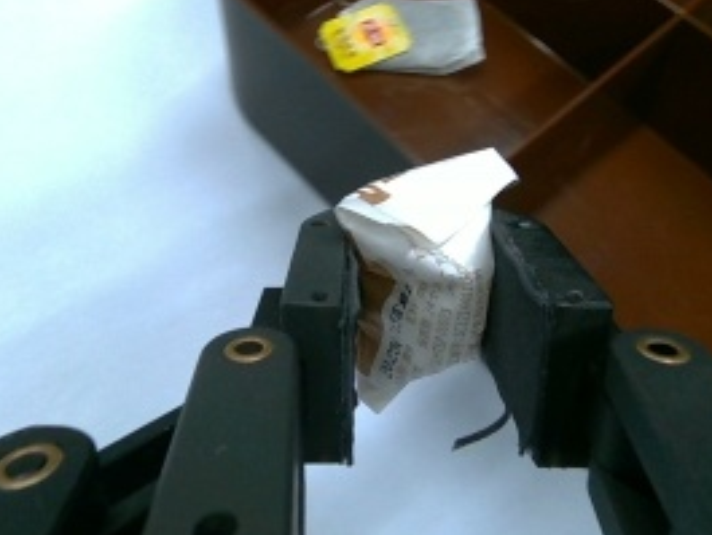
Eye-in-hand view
Would you mind estimating how wide the yellow tag is, in m? 0.032 m.
The yellow tag vs the small paper packet located at 436,262, which is nearer the lens? The small paper packet.
